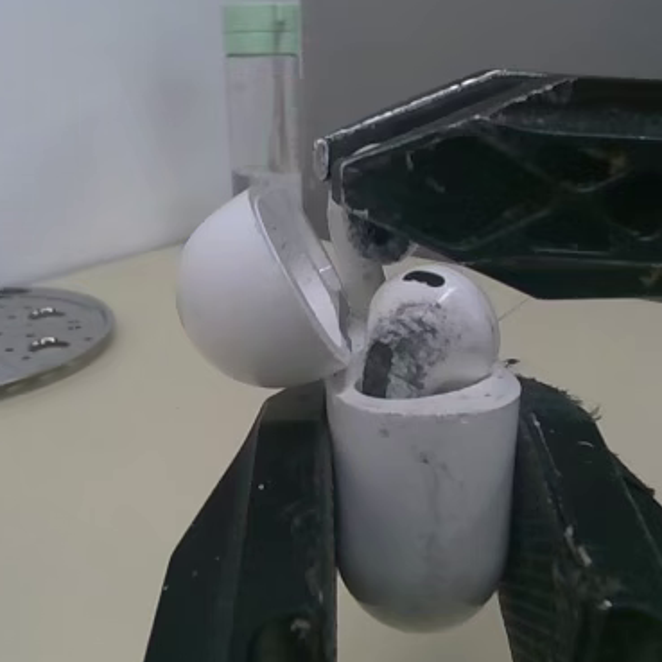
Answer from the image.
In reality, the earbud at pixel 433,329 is 14 mm wide.
